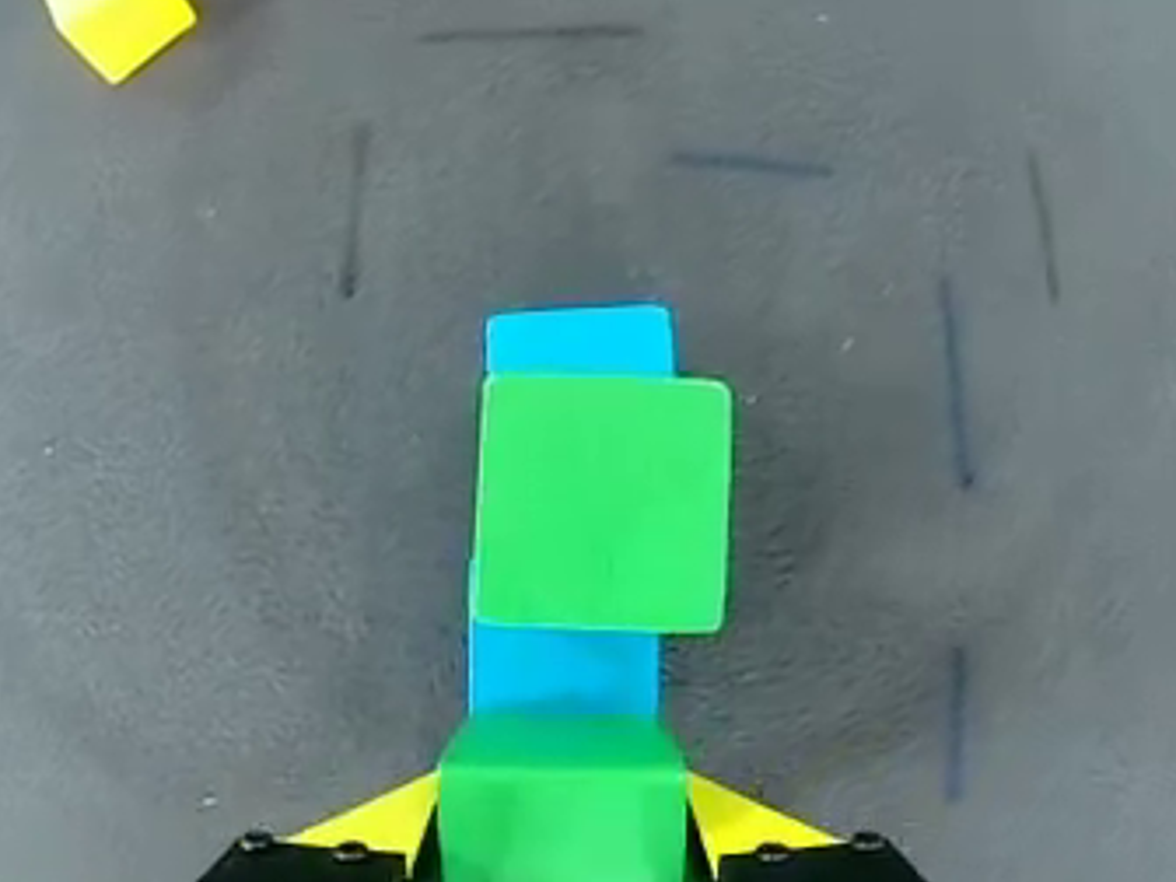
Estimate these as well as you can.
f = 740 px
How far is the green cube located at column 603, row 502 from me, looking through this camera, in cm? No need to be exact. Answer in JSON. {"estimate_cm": 9}
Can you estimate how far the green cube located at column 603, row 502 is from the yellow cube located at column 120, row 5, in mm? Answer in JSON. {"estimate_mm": 178}
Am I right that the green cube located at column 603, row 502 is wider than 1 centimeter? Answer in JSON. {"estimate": true}
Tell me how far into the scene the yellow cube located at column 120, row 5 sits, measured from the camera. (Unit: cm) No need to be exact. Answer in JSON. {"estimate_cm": 12}
